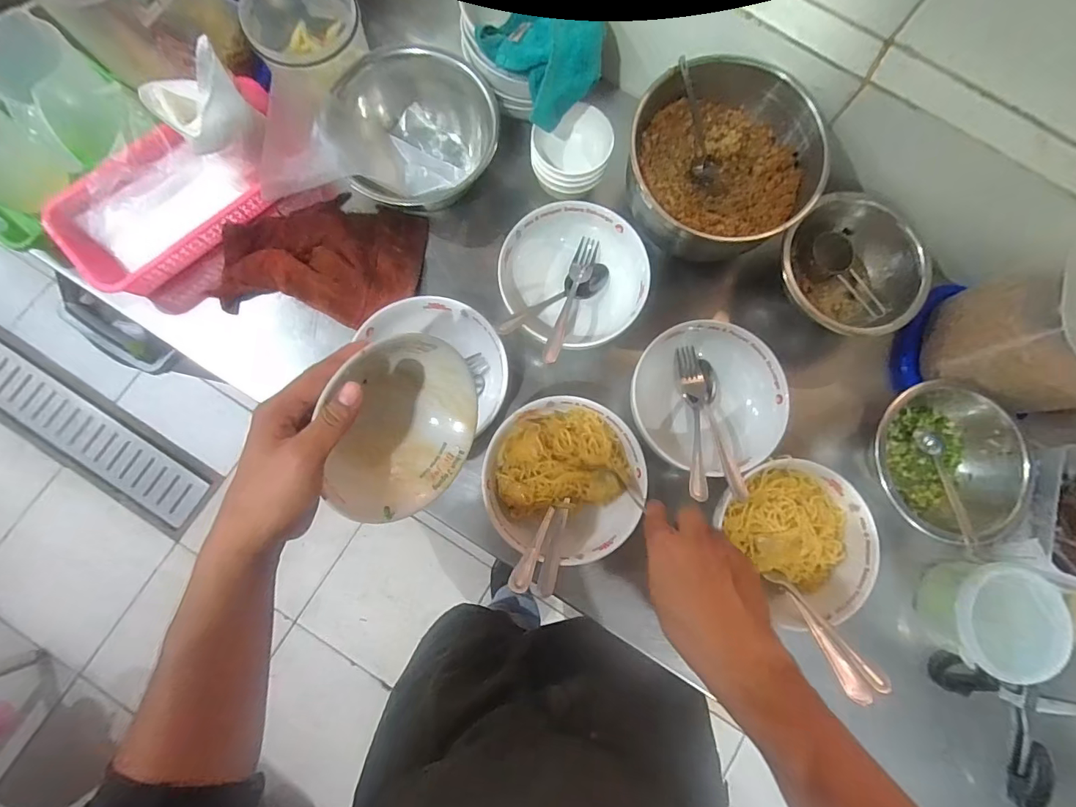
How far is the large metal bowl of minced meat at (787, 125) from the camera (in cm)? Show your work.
Opposite edges: (724, 54), (724, 260)
Actual size ≈ 23.4 cm
Apparent size = 260 - 54 = 206 px
Focal length ≈ 470 px
Distance = focal length × actual size / apparent size = 470 × 23.4 / 206 = 53.4 cm
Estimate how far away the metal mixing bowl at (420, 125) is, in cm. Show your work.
Opposite edges: (335, 103), (497, 103)
Actual size ≈ 19.2 cm
Apparent size = 497 - 335 = 162 px
Distance = focal length × actual size / apparent size = 470 × 19.2 / 162 = 55.7 cm
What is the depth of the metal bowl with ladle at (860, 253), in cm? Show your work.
Opposite edges: (780, 265), (932, 265)
Actual size ≈ 18.2 cm
Apparent size = 932 - 780 = 152 px
Distance = focal length × actual size / apparent size = 470 × 18.2 / 152 = 56.3 cm
